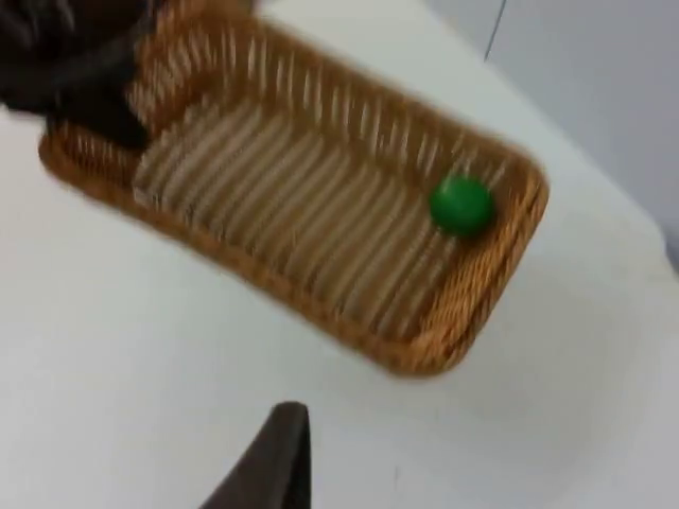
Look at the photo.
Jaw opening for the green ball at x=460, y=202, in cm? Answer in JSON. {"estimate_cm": 4.7}
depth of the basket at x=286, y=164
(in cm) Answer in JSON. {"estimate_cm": 51.9}
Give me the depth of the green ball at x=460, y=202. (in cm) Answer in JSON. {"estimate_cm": 47.5}
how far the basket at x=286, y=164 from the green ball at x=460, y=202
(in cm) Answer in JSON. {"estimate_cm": 14.3}
